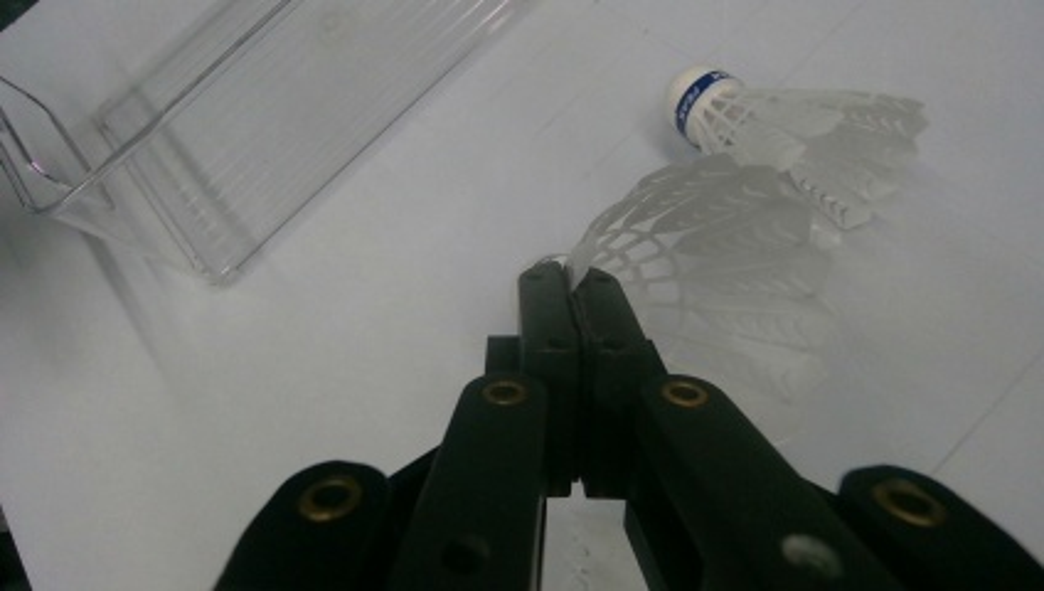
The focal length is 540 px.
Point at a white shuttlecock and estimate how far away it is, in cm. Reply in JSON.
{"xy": [737, 119], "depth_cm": 17.1}
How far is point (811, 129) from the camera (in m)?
0.13
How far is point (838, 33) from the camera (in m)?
0.21
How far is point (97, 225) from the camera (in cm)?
26.5
